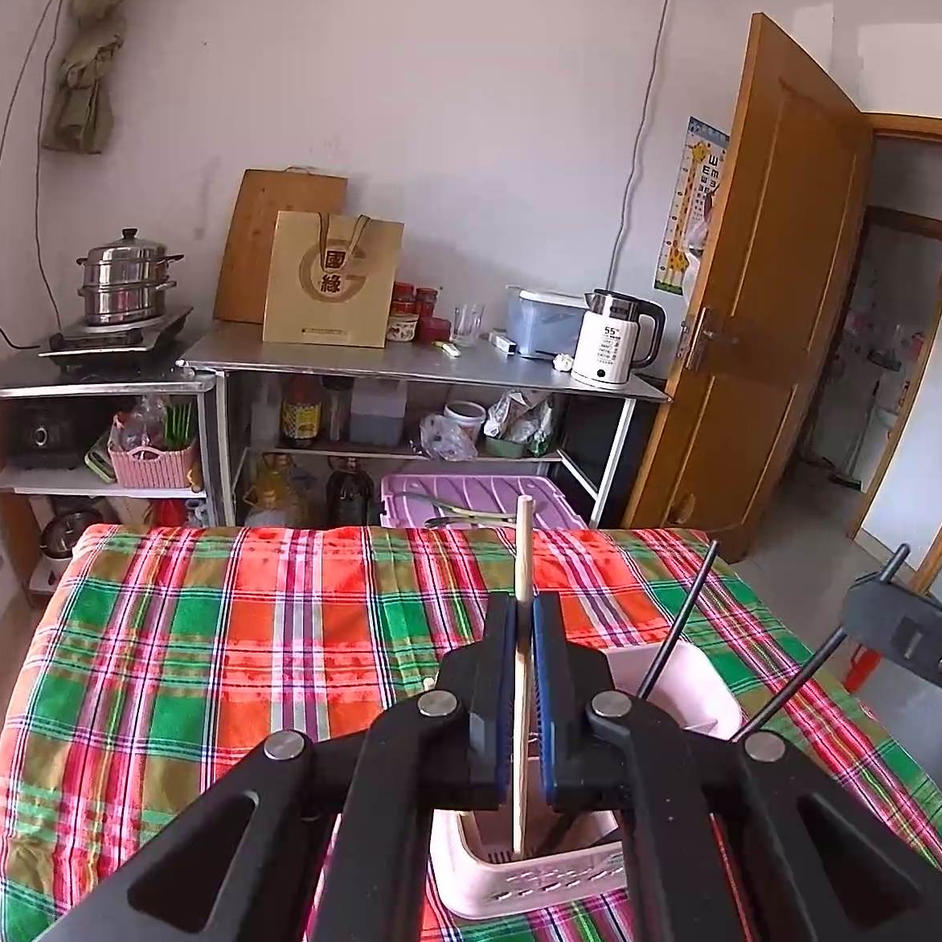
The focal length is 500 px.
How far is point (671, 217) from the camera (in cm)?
152.2
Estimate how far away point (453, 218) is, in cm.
130.1
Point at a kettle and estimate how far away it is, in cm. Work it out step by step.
Position in the image: (611, 323)
Opposite edges: (609, 388), (628, 295)
Size in pixels = √((628 - 609)² + (388 - 295)²) = 95 px
Actual size ≈ 23.8 cm
Distance from the camera = focal length × actual size / size in pixels = 500 × 23.8 / 95 = 125.3 cm
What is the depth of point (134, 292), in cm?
80.9
